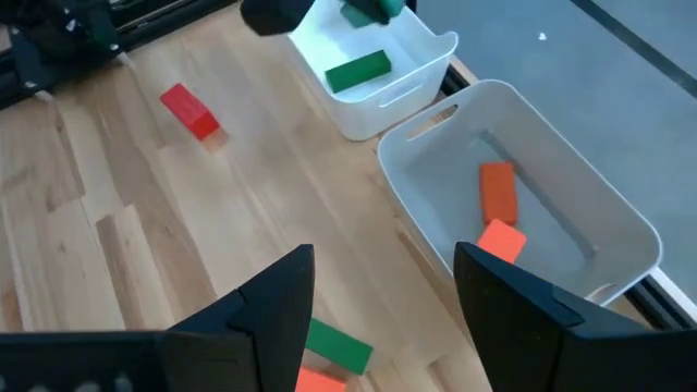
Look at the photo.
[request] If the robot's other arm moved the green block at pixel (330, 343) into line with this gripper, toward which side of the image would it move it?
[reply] right
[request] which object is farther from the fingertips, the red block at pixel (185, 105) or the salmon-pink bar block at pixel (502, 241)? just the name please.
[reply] the red block
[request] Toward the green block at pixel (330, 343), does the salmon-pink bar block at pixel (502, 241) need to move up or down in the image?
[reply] down
